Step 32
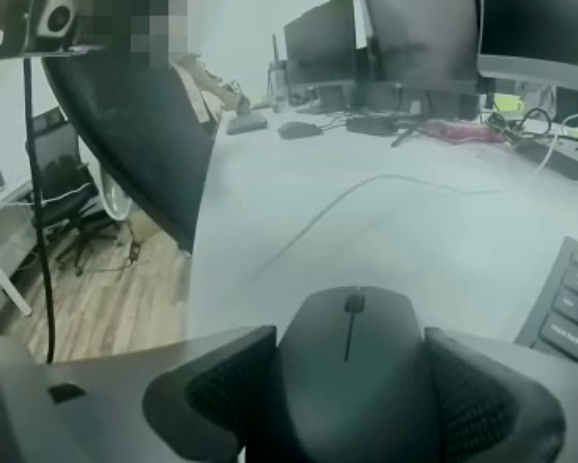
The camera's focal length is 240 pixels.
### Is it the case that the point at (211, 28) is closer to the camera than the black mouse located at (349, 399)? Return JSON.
{"estimate": false}

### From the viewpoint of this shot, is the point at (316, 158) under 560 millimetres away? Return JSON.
{"estimate": true}

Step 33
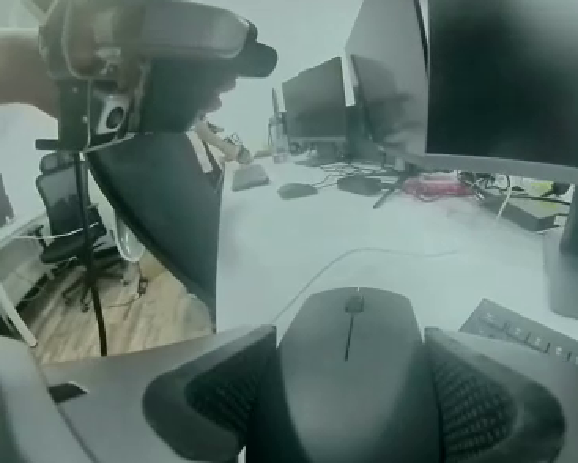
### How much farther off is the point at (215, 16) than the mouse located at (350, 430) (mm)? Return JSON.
{"estimate_mm": 30}

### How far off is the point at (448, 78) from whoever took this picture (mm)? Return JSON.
{"estimate_mm": 184}

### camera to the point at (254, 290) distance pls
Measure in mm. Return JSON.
{"estimate_mm": 310}

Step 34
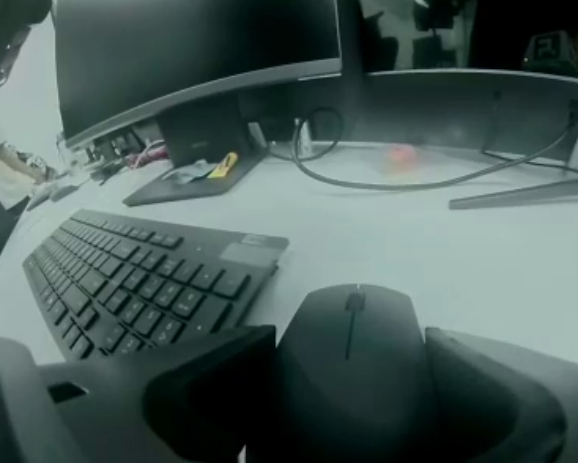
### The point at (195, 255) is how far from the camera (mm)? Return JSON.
{"estimate_mm": 169}

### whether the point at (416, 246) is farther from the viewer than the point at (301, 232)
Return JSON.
{"estimate": false}

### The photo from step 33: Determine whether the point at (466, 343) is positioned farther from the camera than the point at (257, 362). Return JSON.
{"estimate": false}

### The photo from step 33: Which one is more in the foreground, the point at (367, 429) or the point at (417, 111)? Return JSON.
{"estimate": "point at (367, 429)"}

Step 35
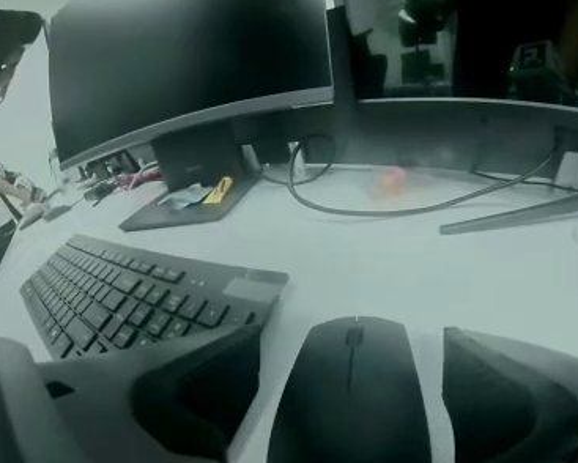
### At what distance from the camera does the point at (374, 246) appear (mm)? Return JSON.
{"estimate_mm": 206}

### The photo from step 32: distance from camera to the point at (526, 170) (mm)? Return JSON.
{"estimate_mm": 225}

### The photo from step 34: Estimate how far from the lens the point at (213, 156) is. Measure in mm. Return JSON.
{"estimate_mm": 431}

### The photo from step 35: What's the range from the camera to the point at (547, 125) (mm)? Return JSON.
{"estimate_mm": 113}

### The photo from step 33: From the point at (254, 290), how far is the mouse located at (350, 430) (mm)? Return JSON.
{"estimate_mm": 248}

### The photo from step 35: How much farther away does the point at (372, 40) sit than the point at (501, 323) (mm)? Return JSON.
{"estimate_mm": 99}

